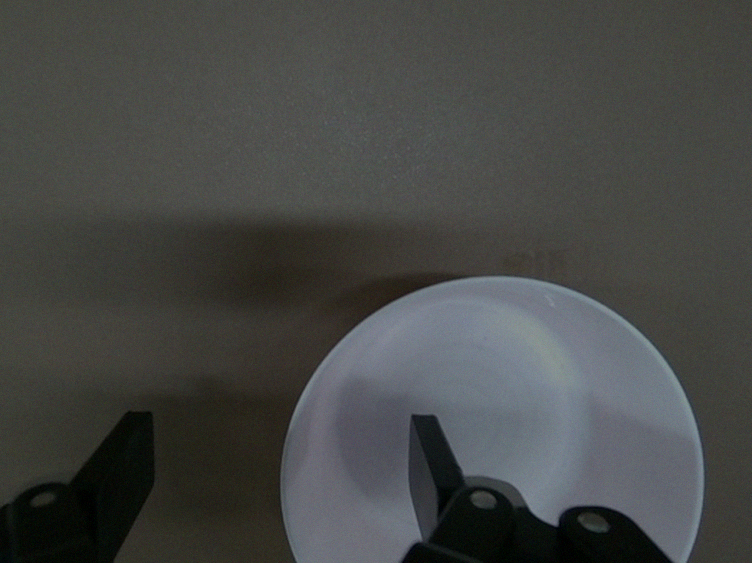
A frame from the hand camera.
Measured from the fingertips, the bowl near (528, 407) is 9 centimeters away.
